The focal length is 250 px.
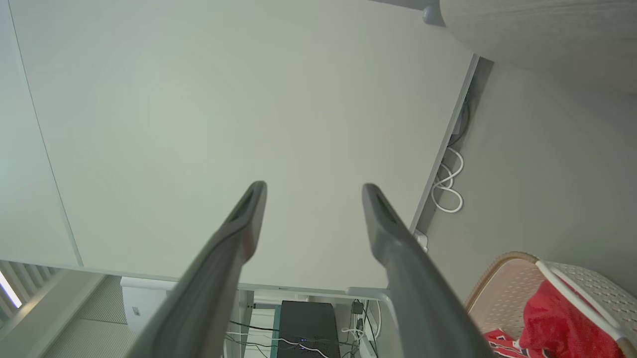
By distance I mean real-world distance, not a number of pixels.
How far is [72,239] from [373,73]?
1.131 metres

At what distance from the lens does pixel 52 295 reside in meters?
1.997

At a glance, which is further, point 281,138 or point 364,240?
point 364,240

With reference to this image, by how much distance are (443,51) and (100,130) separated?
3.058 feet

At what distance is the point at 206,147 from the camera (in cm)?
68.3

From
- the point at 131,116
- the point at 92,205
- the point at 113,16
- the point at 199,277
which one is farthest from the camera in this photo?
the point at 92,205

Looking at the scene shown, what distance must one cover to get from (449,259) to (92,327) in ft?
10.301

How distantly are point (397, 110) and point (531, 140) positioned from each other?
30.7 centimetres

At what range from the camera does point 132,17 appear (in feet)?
1.754

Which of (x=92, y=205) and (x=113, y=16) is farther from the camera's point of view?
(x=92, y=205)

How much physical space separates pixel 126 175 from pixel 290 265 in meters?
0.607

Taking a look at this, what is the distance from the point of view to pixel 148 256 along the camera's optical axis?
2.794ft

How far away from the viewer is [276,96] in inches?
24.87

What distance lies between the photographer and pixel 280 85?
62.0 centimetres

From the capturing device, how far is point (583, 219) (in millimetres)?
397

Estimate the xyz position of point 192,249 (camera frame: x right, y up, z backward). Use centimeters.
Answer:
(-43.4, -25.2, -84.3)

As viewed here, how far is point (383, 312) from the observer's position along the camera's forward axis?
114.7 cm

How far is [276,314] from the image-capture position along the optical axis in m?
1.985

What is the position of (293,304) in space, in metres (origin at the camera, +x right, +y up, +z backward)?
(-0.205, -1.125, -2.142)

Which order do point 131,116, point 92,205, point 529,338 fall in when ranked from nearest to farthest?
1. point 529,338
2. point 131,116
3. point 92,205

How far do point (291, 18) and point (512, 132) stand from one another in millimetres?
585

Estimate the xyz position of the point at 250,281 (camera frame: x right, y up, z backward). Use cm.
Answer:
(-25.2, -39.6, -92.5)
